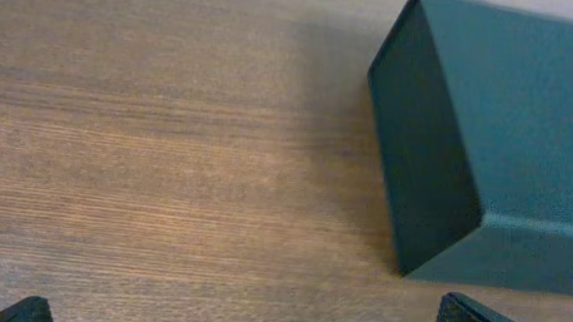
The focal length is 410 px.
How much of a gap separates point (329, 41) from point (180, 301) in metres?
0.26

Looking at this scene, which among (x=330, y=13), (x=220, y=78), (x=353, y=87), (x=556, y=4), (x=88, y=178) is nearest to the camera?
(x=88, y=178)

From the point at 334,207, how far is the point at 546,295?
152 mm

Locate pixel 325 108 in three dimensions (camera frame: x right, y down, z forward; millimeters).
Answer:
(30, -41, 328)

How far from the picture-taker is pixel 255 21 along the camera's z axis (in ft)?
1.20

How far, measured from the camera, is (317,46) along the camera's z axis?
0.37m

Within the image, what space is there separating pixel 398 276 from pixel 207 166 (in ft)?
0.47

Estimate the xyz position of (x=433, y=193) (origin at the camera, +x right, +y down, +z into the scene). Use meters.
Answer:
(0.083, 0.019, 0.240)

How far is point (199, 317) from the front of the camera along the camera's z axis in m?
0.21

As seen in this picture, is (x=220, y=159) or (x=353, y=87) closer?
(x=220, y=159)

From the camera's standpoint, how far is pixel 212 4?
1.198 ft

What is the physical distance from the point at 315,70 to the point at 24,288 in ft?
0.87

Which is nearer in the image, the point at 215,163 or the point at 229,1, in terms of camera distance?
the point at 215,163

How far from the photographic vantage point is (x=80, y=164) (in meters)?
0.24

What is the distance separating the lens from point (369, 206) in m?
0.29

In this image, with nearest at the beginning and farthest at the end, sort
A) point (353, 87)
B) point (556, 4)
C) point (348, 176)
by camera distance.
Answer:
point (348, 176)
point (353, 87)
point (556, 4)

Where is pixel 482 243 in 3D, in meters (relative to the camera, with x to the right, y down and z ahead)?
(0.099, 0.042, 0.214)

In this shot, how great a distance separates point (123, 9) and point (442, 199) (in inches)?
11.28

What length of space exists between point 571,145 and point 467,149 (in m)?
0.07

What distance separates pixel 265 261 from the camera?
24.4cm

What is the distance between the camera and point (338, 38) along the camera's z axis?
15.08 inches

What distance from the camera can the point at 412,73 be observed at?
286mm
